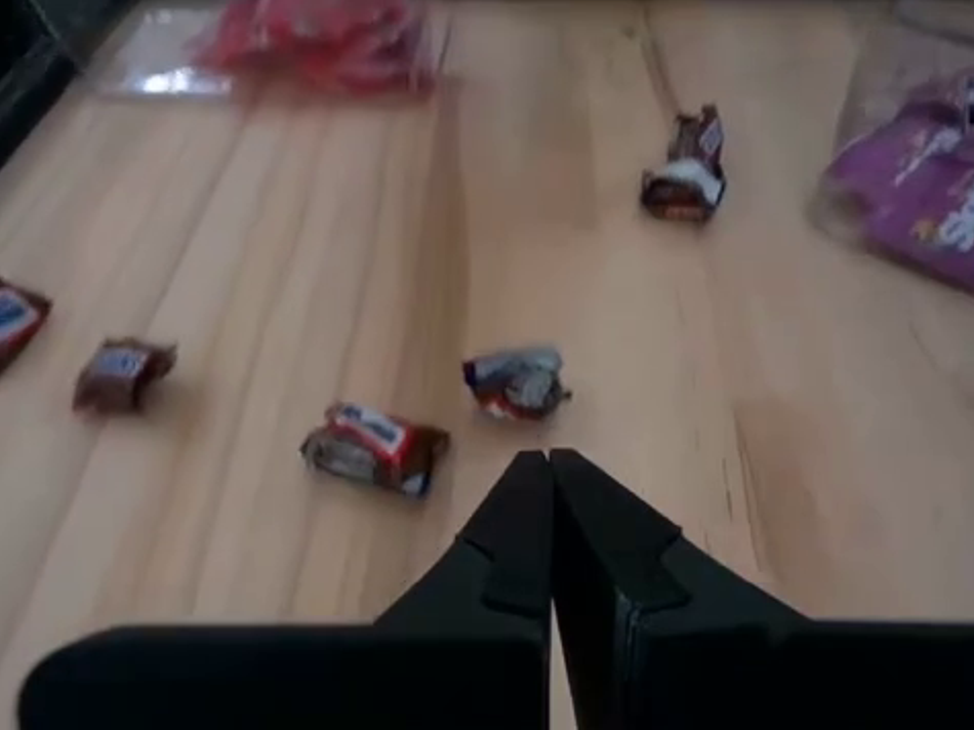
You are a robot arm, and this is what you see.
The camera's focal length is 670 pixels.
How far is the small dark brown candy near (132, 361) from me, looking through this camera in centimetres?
25.8 cm.
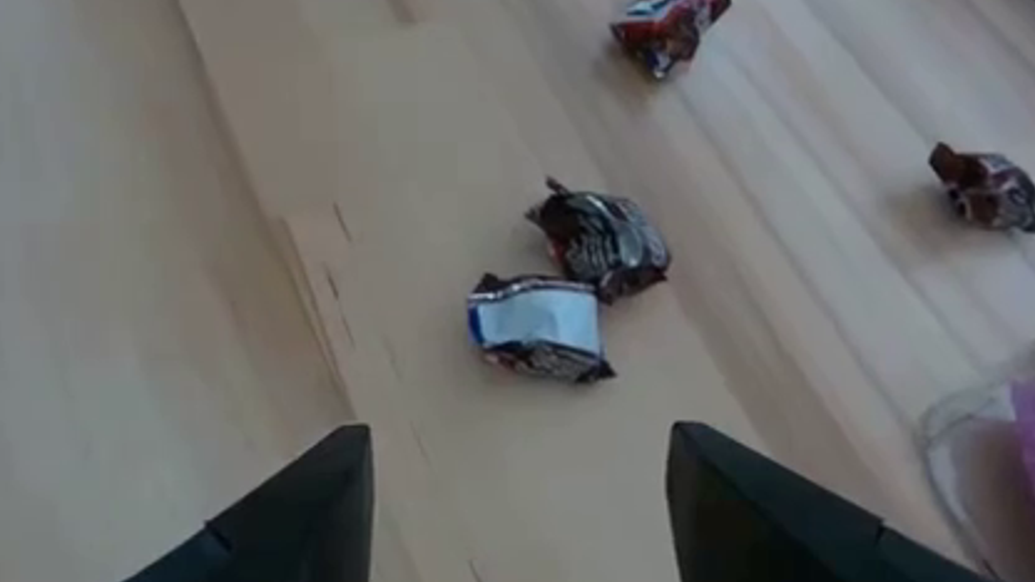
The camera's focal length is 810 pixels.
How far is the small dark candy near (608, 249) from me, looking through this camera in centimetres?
23.1 cm.
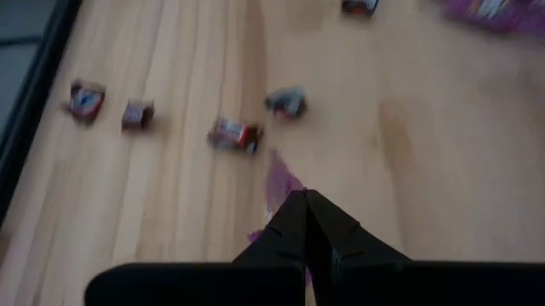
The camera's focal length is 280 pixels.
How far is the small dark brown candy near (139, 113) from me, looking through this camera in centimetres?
27.7 cm.
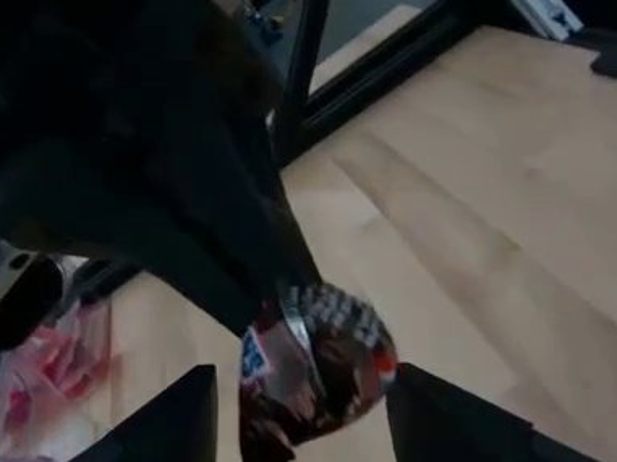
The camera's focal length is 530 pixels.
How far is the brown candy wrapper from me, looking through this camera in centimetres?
8.8 cm.
